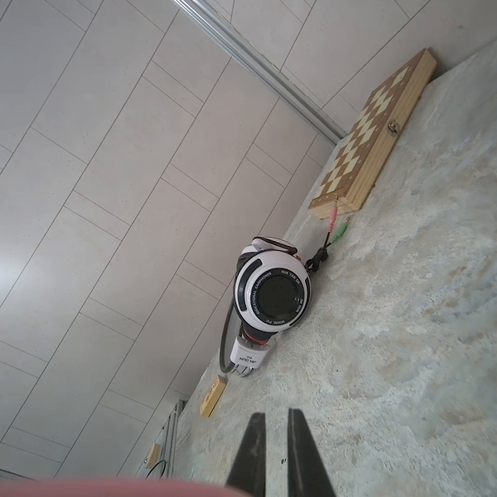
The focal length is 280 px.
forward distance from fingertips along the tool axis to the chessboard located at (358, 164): 0.341 m
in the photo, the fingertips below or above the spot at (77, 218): Below
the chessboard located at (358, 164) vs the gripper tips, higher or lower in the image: Higher
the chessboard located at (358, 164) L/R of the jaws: Right
